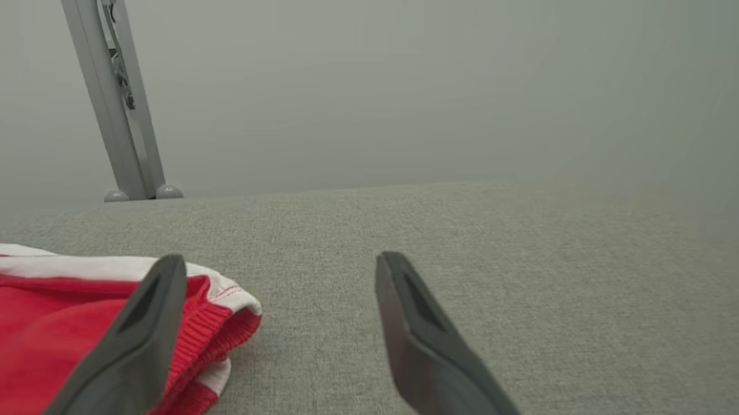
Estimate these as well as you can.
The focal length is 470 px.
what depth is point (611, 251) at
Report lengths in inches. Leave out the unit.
12.4

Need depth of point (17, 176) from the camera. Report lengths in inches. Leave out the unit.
23.3

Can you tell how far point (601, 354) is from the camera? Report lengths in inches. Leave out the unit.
9.2

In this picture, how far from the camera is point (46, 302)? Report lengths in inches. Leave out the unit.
7.8

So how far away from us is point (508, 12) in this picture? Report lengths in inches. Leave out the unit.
23.1

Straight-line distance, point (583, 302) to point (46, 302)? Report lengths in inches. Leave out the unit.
10.7

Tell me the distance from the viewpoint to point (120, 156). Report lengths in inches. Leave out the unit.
24.0

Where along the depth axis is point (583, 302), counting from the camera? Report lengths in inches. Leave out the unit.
10.5

